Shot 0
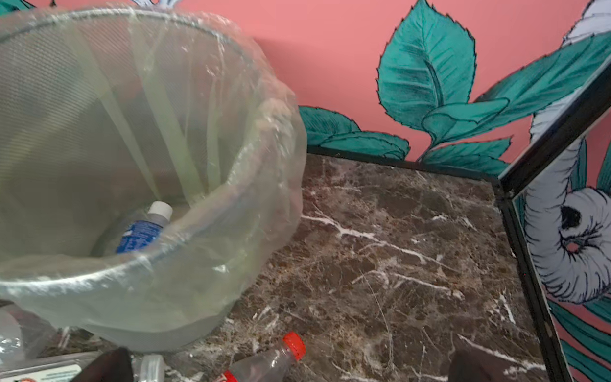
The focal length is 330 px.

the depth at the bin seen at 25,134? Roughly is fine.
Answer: roughly 31 centimetres
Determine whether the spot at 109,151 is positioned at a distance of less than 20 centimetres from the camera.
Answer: nope
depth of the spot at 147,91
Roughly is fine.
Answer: roughly 36 centimetres
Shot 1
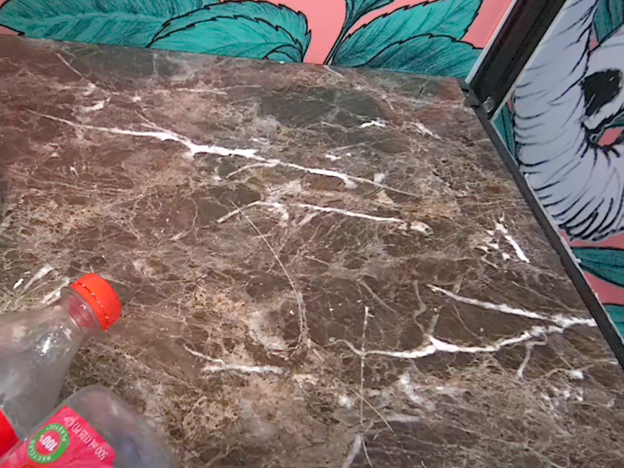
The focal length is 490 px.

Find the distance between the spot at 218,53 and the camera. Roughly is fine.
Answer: roughly 56 centimetres
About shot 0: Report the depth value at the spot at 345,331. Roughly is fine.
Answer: roughly 45 centimetres
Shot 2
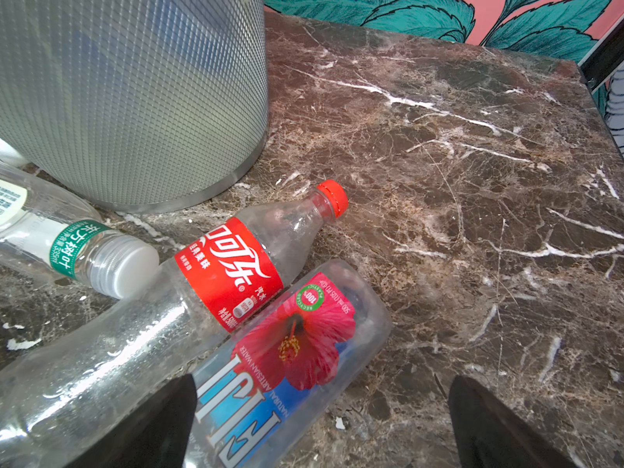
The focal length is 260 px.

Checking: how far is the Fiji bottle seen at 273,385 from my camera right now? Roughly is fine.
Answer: roughly 13 centimetres
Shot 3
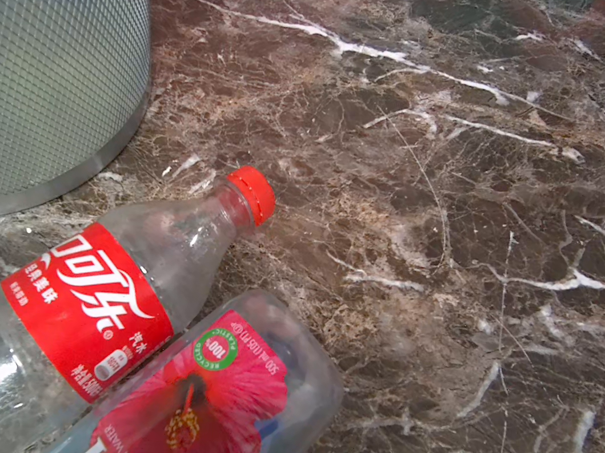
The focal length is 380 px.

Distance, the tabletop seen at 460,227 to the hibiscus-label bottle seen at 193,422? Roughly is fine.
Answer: roughly 22 centimetres
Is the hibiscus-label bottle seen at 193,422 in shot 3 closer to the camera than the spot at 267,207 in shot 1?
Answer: yep
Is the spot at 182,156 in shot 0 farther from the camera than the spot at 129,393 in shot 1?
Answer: yep
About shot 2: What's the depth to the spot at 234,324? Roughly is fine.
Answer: roughly 17 centimetres
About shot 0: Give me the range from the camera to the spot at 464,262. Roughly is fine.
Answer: roughly 54 centimetres
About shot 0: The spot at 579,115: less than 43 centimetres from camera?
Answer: nope
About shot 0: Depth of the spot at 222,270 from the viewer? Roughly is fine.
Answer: roughly 22 centimetres
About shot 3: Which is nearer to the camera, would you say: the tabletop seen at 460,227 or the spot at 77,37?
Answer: the spot at 77,37
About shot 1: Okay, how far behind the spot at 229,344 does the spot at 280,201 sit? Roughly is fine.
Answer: roughly 10 centimetres
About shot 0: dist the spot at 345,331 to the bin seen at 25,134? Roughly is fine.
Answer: roughly 43 centimetres
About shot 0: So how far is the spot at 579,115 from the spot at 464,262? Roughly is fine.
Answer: roughly 28 centimetres
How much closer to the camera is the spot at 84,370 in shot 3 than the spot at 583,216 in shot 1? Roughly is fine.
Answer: 40 centimetres
